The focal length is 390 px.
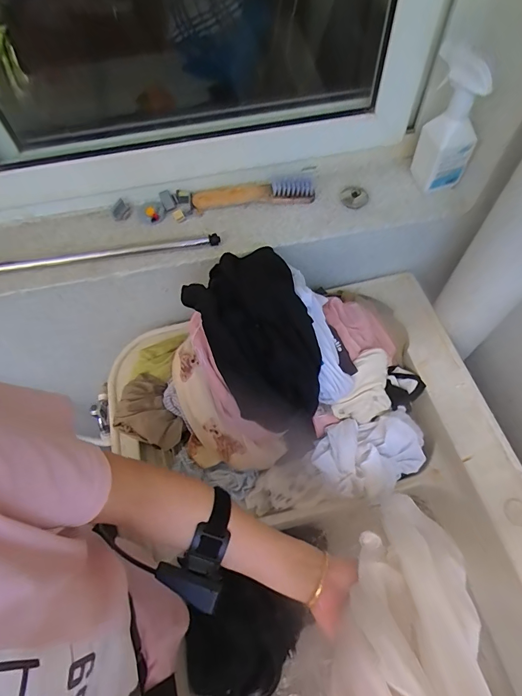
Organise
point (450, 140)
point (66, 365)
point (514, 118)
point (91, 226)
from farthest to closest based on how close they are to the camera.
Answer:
point (66, 365) > point (91, 226) > point (450, 140) > point (514, 118)

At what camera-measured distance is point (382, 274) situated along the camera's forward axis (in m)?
0.748

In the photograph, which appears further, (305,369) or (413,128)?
(413,128)

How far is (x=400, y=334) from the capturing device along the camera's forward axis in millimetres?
680

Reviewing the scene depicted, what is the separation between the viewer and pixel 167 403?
600 millimetres

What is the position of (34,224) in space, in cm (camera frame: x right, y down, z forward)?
(-37.0, -20.1, 63.5)

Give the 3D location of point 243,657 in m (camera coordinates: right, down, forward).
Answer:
(-0.026, 0.456, 0.573)

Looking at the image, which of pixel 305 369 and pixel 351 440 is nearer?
pixel 305 369

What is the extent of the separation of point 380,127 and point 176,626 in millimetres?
762

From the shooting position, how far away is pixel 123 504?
1.196 ft

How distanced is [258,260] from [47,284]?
322 mm

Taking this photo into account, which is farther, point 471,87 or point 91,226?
point 91,226

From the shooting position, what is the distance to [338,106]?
58.2 centimetres

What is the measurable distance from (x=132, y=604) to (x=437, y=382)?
0.531m

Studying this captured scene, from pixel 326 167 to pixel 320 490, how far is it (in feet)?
1.766

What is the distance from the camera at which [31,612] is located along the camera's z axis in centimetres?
21.5

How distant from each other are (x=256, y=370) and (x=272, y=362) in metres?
0.023

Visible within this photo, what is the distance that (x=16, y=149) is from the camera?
554 millimetres

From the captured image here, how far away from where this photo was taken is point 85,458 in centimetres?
29.6

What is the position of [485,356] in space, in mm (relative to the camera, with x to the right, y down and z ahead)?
(447, 16, 774)

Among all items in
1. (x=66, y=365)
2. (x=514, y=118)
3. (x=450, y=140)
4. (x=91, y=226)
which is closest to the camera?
(x=514, y=118)

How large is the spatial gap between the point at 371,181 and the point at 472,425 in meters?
0.436

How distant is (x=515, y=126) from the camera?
0.514m
